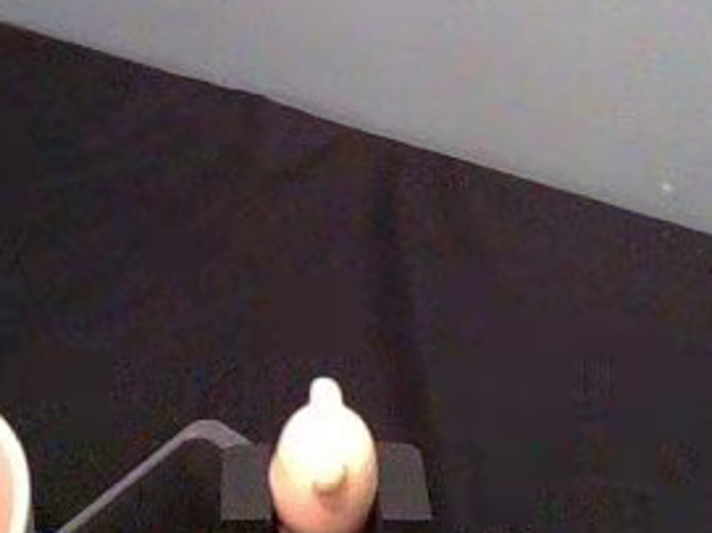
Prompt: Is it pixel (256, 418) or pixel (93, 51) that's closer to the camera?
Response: Pixel (256, 418), I think.

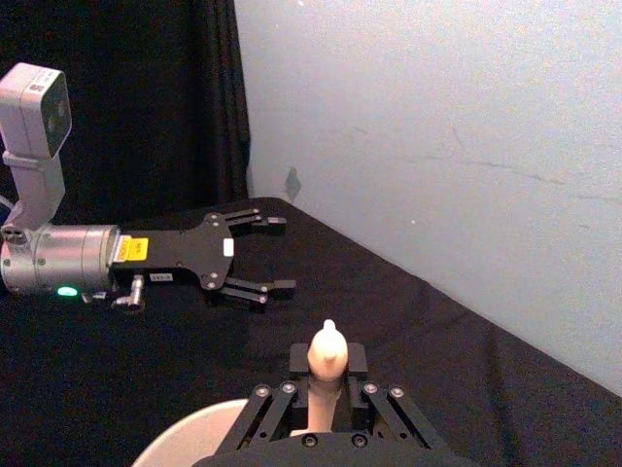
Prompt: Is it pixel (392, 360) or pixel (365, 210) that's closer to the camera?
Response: Pixel (392, 360), I think.

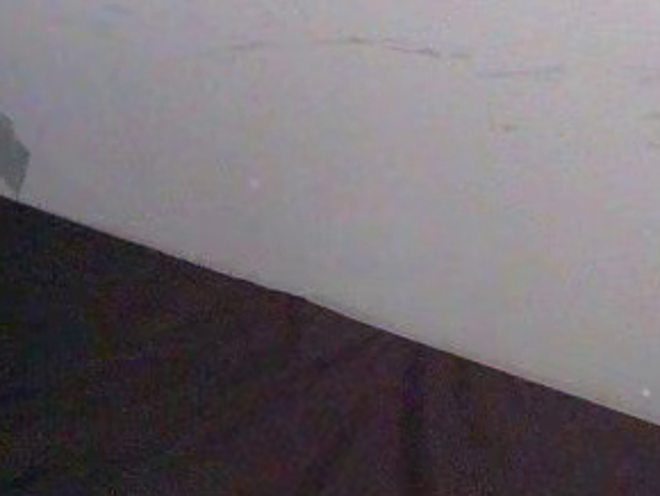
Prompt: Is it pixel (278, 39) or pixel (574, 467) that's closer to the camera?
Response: Pixel (574, 467), I think.

